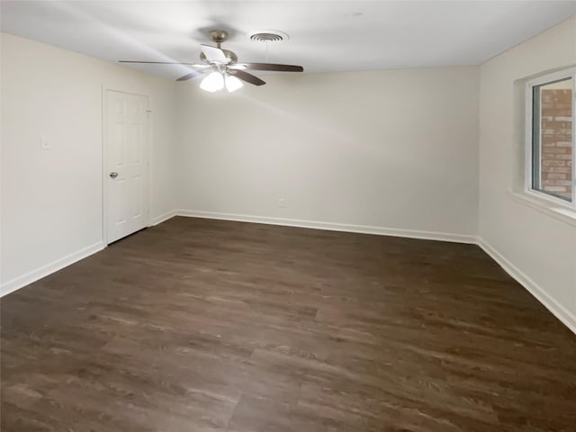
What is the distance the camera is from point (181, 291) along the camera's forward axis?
3252 mm

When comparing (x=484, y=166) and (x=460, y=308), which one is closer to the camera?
(x=460, y=308)

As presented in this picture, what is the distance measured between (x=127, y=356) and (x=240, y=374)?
2.49 ft

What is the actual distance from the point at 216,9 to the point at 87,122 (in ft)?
7.69

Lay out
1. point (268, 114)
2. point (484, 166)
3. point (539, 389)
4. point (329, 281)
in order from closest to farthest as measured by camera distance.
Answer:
point (539, 389) < point (329, 281) < point (484, 166) < point (268, 114)

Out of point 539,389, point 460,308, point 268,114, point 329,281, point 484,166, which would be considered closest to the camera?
point 539,389

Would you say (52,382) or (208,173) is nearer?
(52,382)

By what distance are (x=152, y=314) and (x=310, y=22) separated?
102 inches

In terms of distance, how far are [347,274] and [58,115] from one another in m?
3.36

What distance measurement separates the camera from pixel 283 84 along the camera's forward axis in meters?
5.26

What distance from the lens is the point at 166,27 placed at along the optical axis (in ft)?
9.63

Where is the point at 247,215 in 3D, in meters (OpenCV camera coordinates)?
(-0.67, -0.01, 5.81)

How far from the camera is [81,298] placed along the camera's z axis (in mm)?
3086

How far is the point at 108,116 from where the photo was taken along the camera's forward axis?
436 centimetres

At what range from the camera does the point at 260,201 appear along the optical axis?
5699 millimetres

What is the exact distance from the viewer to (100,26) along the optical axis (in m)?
2.93

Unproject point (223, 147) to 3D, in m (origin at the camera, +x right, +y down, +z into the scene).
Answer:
(-1.03, -1.10, 5.73)

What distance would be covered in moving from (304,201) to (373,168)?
113 centimetres

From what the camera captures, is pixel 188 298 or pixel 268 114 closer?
pixel 188 298

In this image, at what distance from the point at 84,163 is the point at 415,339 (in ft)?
12.5

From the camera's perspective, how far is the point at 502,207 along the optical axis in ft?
12.9

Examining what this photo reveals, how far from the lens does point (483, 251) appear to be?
439 cm

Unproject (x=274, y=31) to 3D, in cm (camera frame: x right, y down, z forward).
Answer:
(-12, -155, 301)
